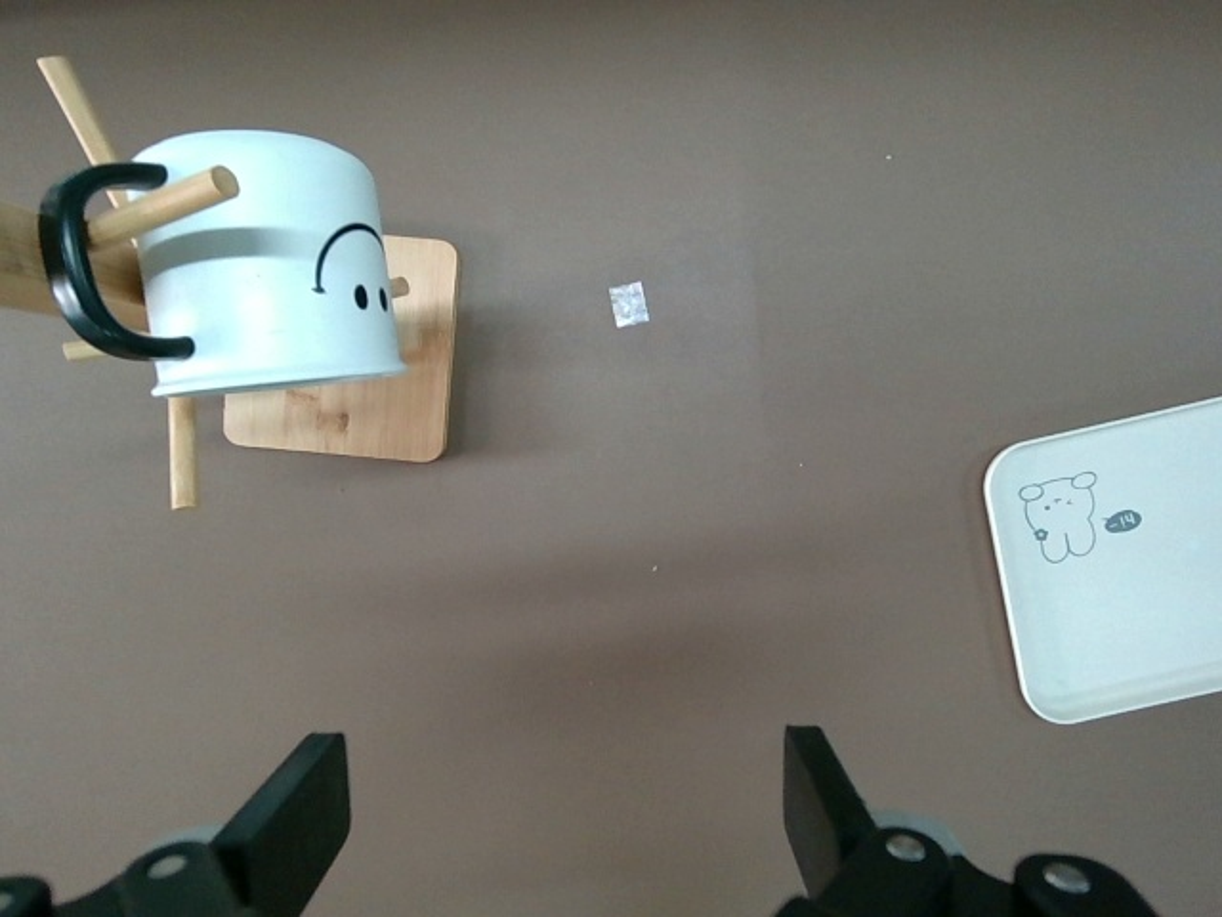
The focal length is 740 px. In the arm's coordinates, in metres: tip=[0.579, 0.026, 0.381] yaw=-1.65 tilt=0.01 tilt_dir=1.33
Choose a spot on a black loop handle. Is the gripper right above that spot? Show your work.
Black loop handle: at (62, 214)
Going straight down, the gripper lands at: (607, 504)
Gap right in the picture ≈ -0.154 m
Gap up in the picture ≈ 0.134 m
Picture right, in the arm's axes = (cos(yaw), sin(yaw)) = (cos(-1.65), sin(-1.65)) = (-0.079, -0.997)
Picture up, in the arm's axes = (-sin(yaw), cos(yaw)) = (0.997, -0.079)
Move = gap right × picture right + gap up × picture up = -0.154 × (-0.079, -0.997) + 0.134 × (0.997, -0.079) = (0.146, 0.143) m
Target = tip + move = (0.579, 0.026) + (0.146, 0.143) = (0.725, 0.169) m
Distance to move = √(0.146² + 0.143²) = 0.204 m
Lined up (within 0.02 m)? 0.204 ≥ 0.02, so no
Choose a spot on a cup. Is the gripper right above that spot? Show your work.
Cup: at (264, 285)
Going straight down, the gripper lands at: (607, 504)
Gap right in the picture ≈ -0.113 m
Gap up in the picture ≈ 0.118 m
Picture right, in the arm's axes = (cos(yaw), sin(yaw)) = (cos(-1.65), sin(-1.65)) = (-0.079, -0.997)
Picture up, in the arm's axes = (-sin(yaw), cos(yaw)) = (0.997, -0.079)
Move = gap right × picture right + gap up × picture up = -0.113 × (-0.079, -0.997) + 0.118 × (0.997, -0.079) = (0.127, 0.103) m
Target = tip + move = (0.579, 0.026) + (0.127, 0.103) = (0.706, 0.129) m
Distance to move = √(0.127² + 0.103²) = 0.164 m
Lined up (within 0.02 m)? 0.164 ≥ 0.02, so no
